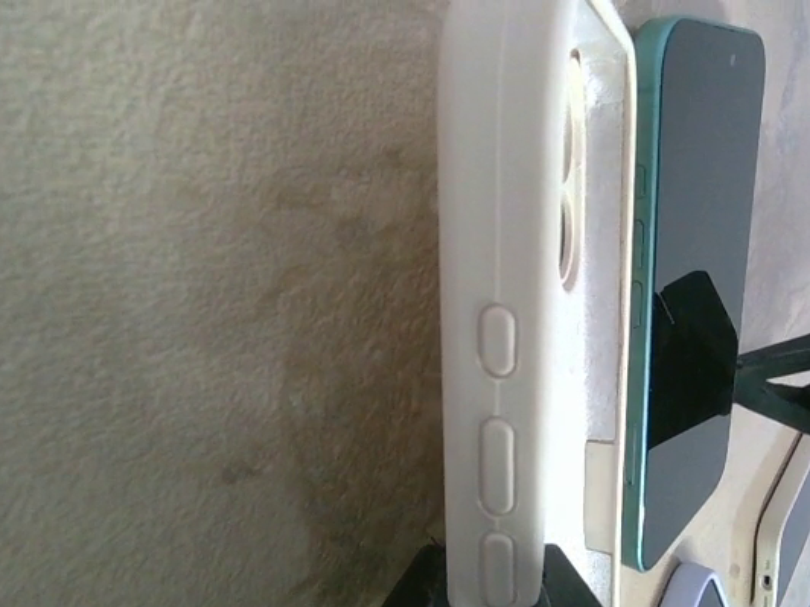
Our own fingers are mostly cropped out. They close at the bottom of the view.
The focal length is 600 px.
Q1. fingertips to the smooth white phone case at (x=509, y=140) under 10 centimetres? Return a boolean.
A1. true

